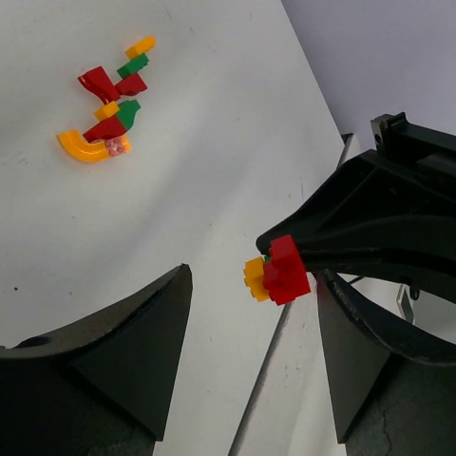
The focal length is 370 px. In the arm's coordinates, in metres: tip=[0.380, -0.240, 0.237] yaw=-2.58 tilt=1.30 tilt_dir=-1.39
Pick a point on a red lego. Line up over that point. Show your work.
Red lego: at (286, 282)
Where the gripper would land: (23, 290)
Gap right in the image: about 0.025 m
Gap up in the image: about -0.002 m
Image right, in the arm's axes = (cos(yaw), sin(yaw)) = (cos(-2.58), sin(-2.58)) = (-0.846, -0.533)
Image up, in the arm's axes = (-sin(yaw), cos(yaw)) = (0.533, -0.846)
Move = gap right * image right + gap up * image up = 0.025 * (-0.846, -0.533) + (-0.002) * (0.533, -0.846) = (-0.022, -0.012) m
New position = tip + move = (0.380, -0.240) + (-0.022, -0.012) = (0.358, -0.252) m
Length of the move = sqrt((-0.022)^2 + (-0.012)^2) = 0.025 m
Already lined up (within 0.02 m)? 0.025 >= 0.02, so no
